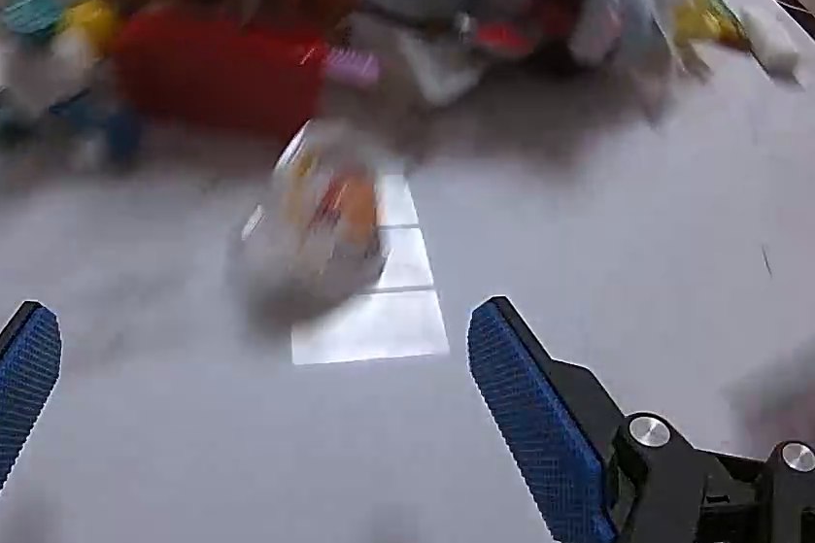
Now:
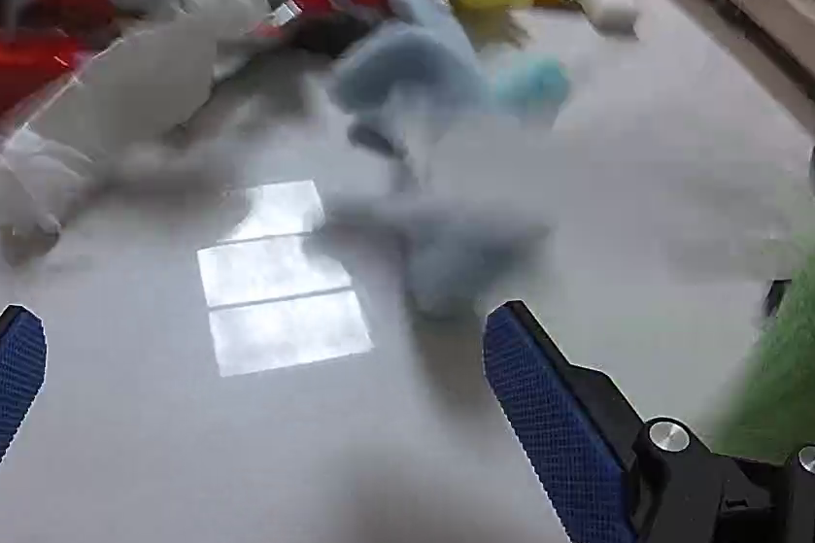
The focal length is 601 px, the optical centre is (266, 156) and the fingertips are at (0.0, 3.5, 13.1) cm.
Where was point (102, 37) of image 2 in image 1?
[338, 31]
